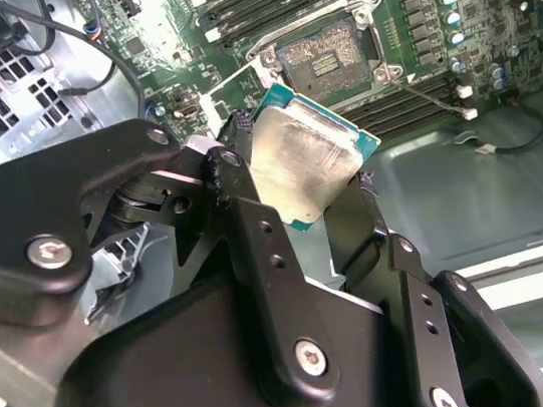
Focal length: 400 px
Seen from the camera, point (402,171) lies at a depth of 31.5 cm.
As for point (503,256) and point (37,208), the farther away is point (503,256).
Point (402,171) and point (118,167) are 26.7 cm apart.
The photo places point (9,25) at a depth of 23.6 cm.
